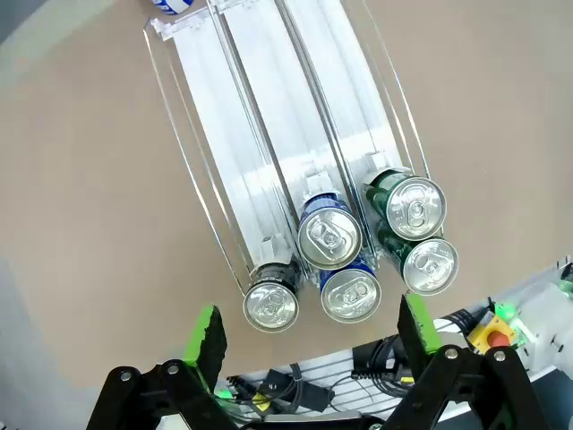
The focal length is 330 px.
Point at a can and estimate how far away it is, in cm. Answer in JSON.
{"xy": [329, 232], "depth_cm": 25.5}
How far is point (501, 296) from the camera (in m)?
0.55
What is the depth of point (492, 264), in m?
0.39
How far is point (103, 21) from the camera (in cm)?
36.0
